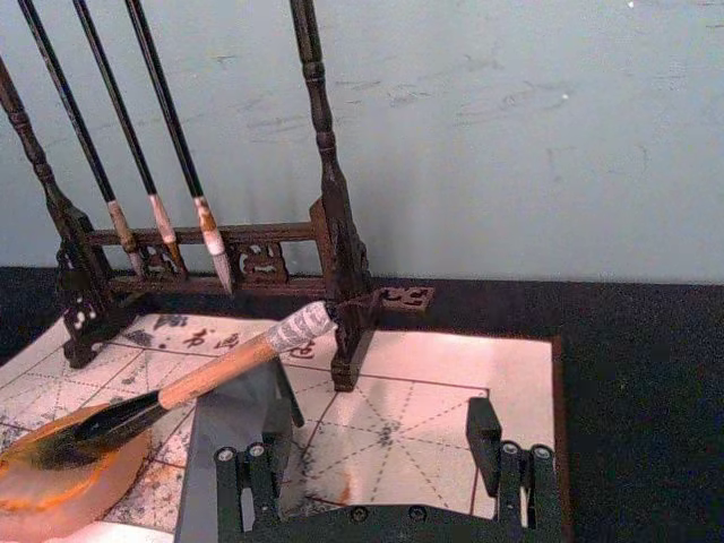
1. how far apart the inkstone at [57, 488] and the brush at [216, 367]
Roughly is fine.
Just about 12 cm.
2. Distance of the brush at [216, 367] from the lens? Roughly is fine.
Looks like 22 cm.
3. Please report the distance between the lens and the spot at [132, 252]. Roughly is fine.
The spot at [132, 252] sits about 36 cm away.
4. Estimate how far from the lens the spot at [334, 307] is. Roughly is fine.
Approximately 20 cm.
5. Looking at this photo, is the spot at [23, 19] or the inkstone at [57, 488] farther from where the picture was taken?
The spot at [23, 19] lies farther out.
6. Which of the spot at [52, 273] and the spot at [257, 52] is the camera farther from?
The spot at [52, 273] is more distant.
